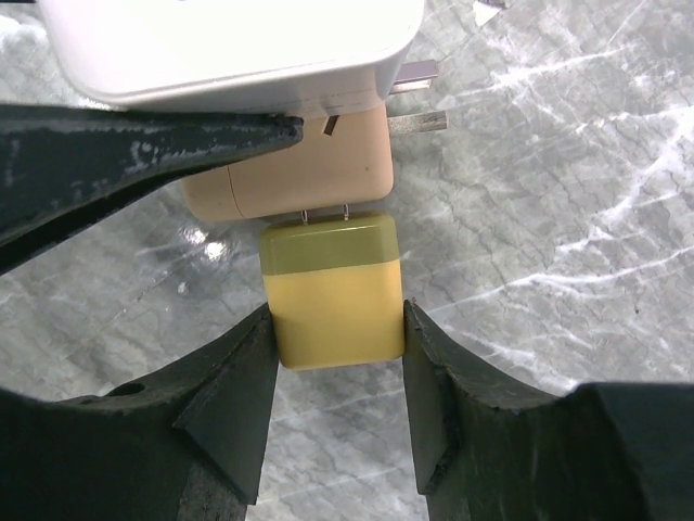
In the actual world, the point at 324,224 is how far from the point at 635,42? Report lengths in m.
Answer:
They're about 0.140 metres apart.
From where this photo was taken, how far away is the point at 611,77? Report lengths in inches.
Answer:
The camera is 6.4 inches from the point at 611,77.
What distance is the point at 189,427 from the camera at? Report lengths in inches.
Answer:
2.7 inches from the camera.
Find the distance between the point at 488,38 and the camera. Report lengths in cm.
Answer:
16.0 centimetres or so.
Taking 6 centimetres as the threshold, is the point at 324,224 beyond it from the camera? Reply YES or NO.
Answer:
YES.
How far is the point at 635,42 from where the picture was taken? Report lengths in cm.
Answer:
Around 16.0 centimetres.
